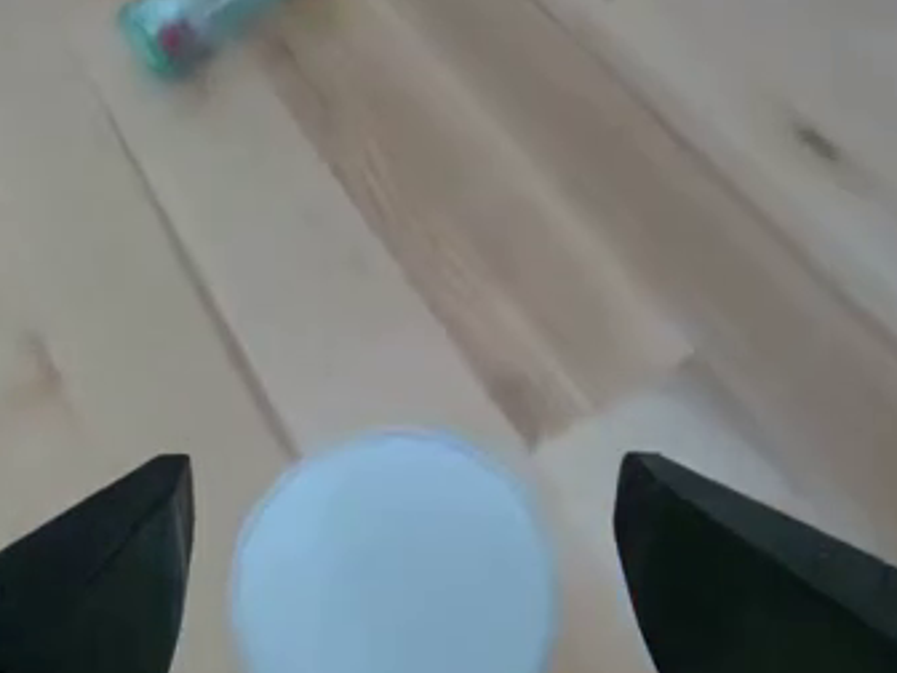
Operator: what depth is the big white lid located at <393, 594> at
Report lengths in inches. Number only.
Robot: 4.7
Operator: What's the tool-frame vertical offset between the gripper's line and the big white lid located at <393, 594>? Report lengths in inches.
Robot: down: 0.7
